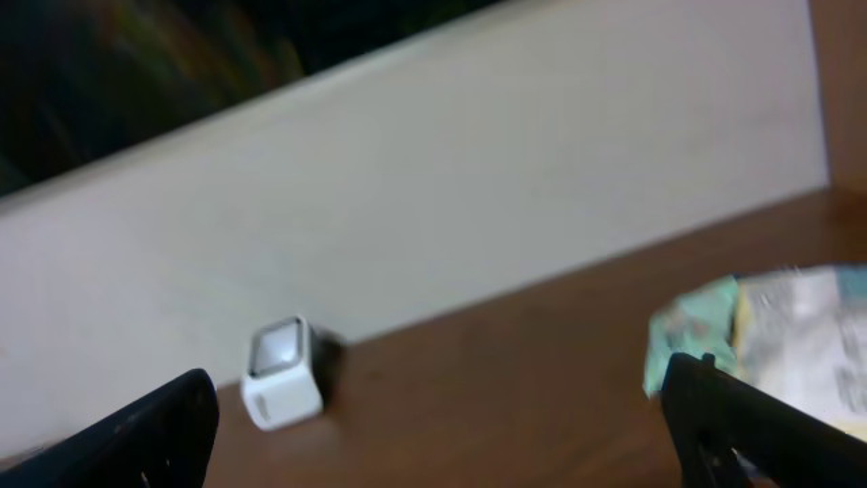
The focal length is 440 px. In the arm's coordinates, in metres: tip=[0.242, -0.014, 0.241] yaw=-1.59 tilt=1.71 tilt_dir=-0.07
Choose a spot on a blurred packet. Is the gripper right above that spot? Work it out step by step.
Blurred packet: at (759, 326)
Where the gripper would land: below the image
Offset right in the image: about 0.227 m
Offset up in the image: about 0.257 m
Image right, in the arm's axes = (cos(yaw), sin(yaw)) = (cos(-1.59), sin(-1.59)) = (-0.019, -1.000)
Image up, in the arm's axes = (-sin(yaw), cos(yaw)) = (1.000, -0.019)
Move = offset right * image right + offset up * image up = 0.227 * (-0.019, -1.000) + 0.257 * (1.000, -0.019) = (0.253, -0.232) m
New position = tip + move = (0.242, -0.014) + (0.253, -0.232) = (0.495, -0.246) m
Distance to move = sqrt(0.253^2 + (-0.232)^2) = 0.343 m
Lined up (within 0.02 m)? 0.343 >= 0.02, so no
